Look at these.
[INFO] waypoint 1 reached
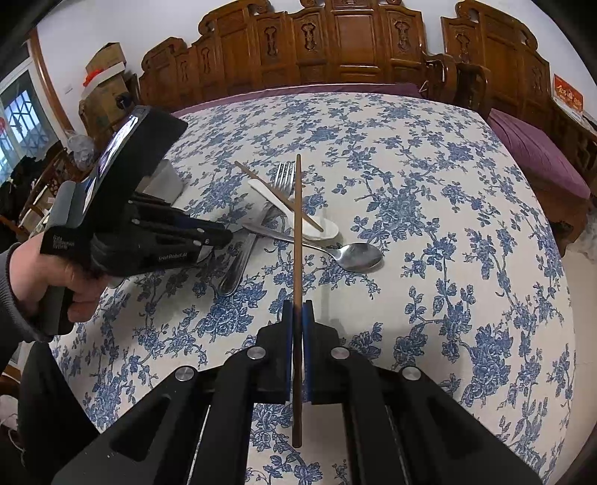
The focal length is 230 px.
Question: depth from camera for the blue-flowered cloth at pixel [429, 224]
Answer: It's roughly 20.8 cm from the lens.

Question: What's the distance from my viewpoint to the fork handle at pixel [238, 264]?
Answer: 22.1 cm.

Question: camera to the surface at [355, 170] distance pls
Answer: It's about 27.7 cm away.

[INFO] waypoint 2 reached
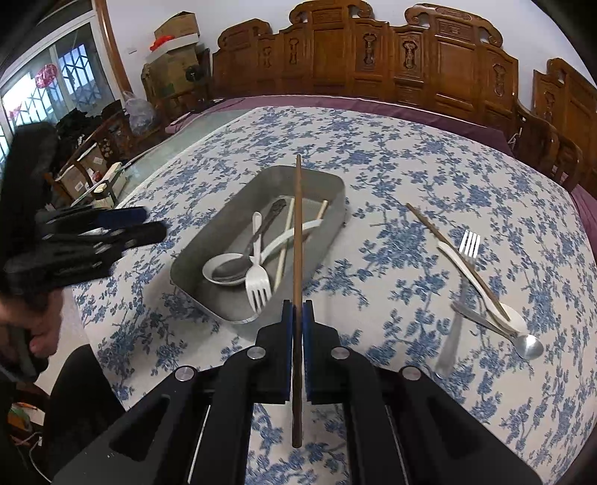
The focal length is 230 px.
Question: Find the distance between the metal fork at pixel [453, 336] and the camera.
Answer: I'd estimate 17.9 cm.

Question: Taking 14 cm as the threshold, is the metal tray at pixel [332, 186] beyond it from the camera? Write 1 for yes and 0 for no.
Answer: 1

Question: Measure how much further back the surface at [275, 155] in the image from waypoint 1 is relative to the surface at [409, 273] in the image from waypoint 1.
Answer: 15.1 cm, approximately.

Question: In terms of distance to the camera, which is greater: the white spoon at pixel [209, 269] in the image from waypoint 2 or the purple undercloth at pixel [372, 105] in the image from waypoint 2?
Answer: The purple undercloth is the farther one.

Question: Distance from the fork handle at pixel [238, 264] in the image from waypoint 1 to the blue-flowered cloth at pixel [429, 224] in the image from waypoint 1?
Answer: About 19.8 cm apart.

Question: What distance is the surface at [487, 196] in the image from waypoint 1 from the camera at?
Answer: Looks like 21.5 cm.

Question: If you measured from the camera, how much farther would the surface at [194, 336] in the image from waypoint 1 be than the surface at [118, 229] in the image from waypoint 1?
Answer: Estimated 7.1 cm.

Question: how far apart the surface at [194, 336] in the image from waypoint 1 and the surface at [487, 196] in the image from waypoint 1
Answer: ~37.0 cm

